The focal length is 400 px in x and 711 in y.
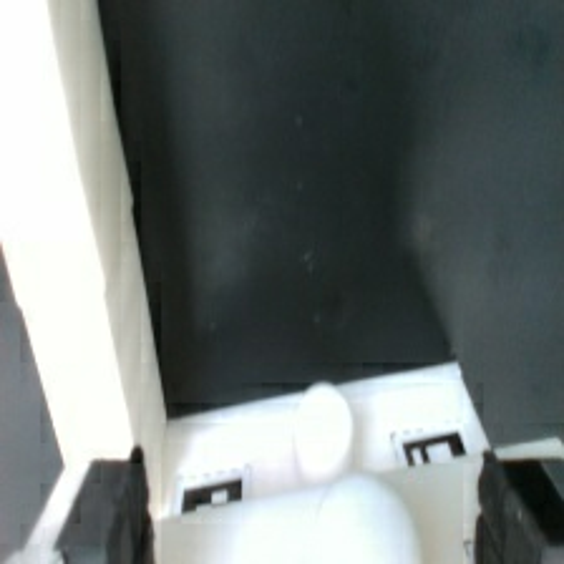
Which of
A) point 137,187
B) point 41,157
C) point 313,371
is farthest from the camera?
point 313,371

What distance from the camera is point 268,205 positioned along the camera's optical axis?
0.13 m

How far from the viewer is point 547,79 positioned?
12.7 cm

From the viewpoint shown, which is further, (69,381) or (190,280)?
(190,280)

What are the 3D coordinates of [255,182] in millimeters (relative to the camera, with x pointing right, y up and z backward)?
(-10, 17, -128)

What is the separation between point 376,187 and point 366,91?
19 mm

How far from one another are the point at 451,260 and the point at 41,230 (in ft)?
0.42

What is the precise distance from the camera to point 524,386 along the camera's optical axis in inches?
6.45

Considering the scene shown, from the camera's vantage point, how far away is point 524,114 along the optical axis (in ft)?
0.43

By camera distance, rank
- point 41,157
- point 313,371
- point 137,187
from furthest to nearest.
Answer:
point 313,371 > point 137,187 > point 41,157

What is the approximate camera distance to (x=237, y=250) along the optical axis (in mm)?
134

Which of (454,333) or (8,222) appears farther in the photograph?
(454,333)

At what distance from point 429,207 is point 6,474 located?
0.545 ft

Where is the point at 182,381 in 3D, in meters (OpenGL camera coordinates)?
(-0.038, -0.022, -0.147)

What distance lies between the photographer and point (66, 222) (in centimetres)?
9.5

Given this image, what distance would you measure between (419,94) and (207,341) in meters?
0.09

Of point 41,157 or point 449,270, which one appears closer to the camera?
point 41,157

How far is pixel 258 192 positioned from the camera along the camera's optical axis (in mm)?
129

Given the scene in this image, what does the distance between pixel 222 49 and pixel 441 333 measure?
0.325 ft

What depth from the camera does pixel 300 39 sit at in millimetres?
117

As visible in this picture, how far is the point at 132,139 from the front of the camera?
121 mm

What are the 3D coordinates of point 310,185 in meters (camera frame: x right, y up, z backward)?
(0.008, 0.017, -0.130)
